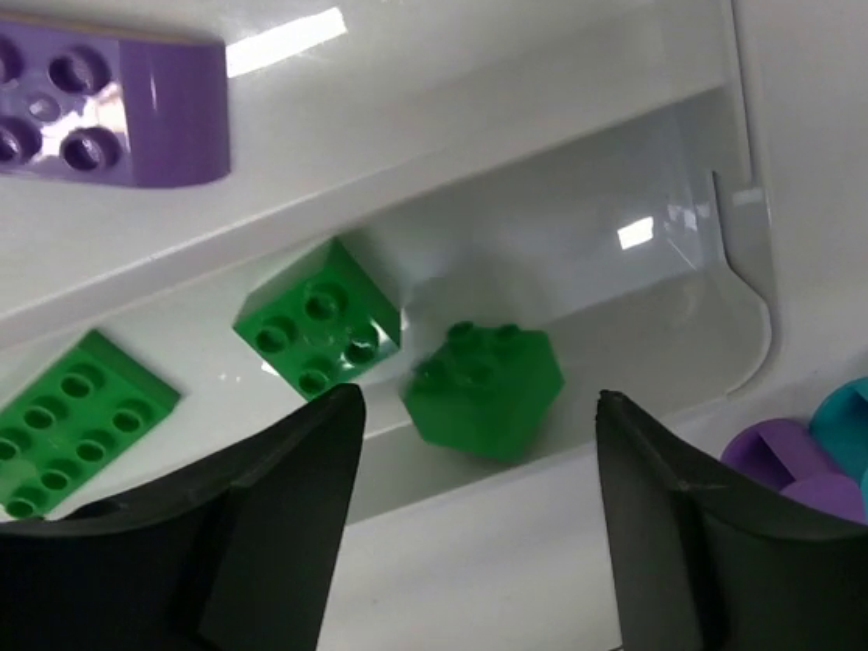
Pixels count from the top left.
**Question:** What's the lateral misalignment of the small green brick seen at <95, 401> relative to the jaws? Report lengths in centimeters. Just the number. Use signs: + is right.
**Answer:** -11

